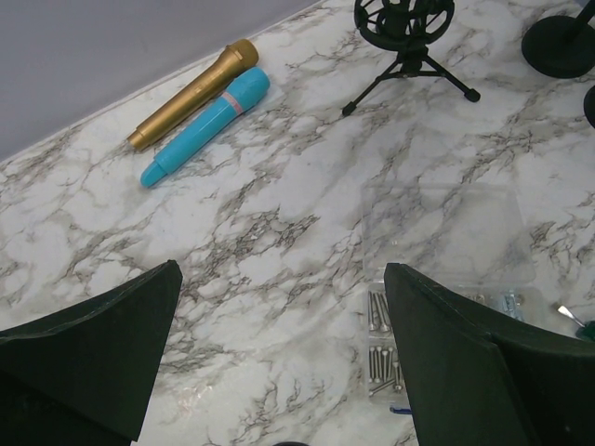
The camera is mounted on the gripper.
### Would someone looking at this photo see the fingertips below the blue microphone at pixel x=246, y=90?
Yes.

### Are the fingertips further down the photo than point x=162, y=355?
No.

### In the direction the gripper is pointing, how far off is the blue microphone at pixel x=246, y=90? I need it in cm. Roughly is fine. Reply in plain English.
The approach depth from the fingertips to the blue microphone at pixel x=246, y=90 is about 40 cm.

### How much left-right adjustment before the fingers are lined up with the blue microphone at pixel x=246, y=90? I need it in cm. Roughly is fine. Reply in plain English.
The TCP must translate sideways to align with the blue microphone at pixel x=246, y=90, by 7 cm to the left.

